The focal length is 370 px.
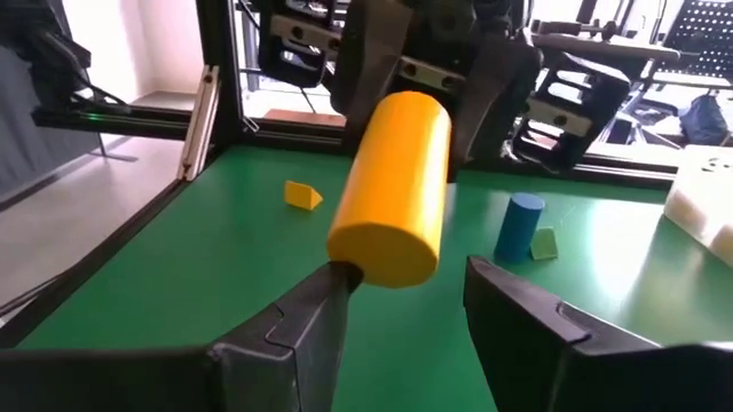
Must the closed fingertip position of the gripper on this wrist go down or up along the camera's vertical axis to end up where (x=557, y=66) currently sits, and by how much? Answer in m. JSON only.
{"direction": "up", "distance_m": 0.085}

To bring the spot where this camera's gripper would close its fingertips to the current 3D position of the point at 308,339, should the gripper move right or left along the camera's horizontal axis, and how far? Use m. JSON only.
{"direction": "left", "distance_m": 0.022}

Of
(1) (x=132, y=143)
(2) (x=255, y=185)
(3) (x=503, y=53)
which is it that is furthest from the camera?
(1) (x=132, y=143)

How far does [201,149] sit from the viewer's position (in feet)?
1.462

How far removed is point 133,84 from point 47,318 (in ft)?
11.062

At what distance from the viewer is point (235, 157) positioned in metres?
0.490

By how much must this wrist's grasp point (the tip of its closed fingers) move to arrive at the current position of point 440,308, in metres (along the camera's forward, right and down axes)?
(0.181, 0.040, 0.061)

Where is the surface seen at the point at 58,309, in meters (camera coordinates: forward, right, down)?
(0.257, -0.221, 0.072)

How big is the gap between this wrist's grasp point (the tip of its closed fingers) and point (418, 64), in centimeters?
11.0

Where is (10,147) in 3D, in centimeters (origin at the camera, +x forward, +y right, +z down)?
(174.5, -172.6, -28.0)

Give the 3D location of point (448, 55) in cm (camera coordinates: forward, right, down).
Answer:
(18.0, 3.6, -7.3)

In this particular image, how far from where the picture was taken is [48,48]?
46.9 centimetres

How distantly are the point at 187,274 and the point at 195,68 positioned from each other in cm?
339.3

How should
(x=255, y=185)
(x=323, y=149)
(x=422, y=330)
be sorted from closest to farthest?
(x=422, y=330) < (x=255, y=185) < (x=323, y=149)

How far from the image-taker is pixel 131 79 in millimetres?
2916

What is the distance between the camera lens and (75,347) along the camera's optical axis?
9.22 inches

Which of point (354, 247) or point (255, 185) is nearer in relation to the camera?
point (354, 247)

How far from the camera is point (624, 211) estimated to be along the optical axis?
45.2 cm

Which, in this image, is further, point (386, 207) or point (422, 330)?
point (422, 330)

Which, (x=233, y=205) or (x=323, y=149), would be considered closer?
(x=233, y=205)

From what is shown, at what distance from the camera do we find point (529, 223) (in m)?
0.323

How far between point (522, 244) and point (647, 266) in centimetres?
13.7

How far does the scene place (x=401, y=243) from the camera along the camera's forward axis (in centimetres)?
9.1

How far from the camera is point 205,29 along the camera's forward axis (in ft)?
1.452

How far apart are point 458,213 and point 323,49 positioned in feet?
0.885

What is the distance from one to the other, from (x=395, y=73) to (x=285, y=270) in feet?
0.672

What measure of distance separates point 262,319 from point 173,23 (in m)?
3.618
